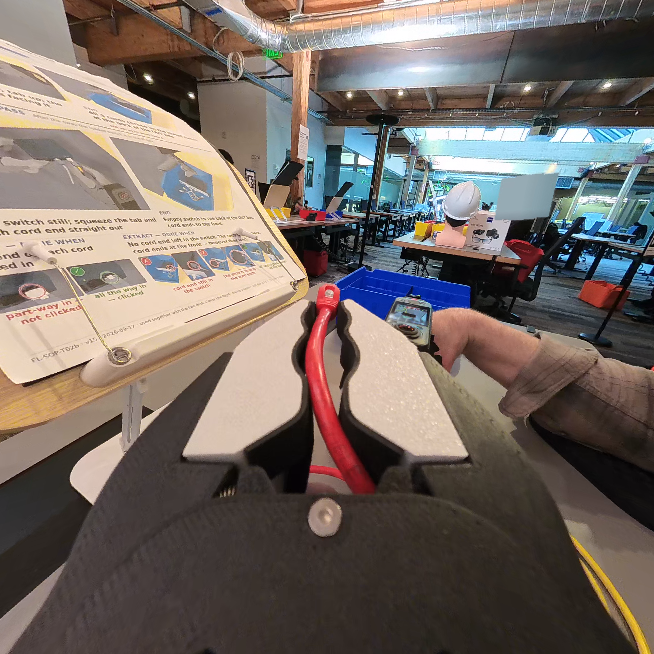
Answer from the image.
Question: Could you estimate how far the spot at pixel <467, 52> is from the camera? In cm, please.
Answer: 325.0

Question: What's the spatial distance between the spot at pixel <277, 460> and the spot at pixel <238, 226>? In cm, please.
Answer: 31.8

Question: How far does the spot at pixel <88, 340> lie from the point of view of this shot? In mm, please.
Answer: 169

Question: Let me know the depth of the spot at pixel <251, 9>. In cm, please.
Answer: 380.7

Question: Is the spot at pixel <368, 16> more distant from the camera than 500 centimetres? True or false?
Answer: false

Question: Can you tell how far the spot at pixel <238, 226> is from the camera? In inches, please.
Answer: 13.0

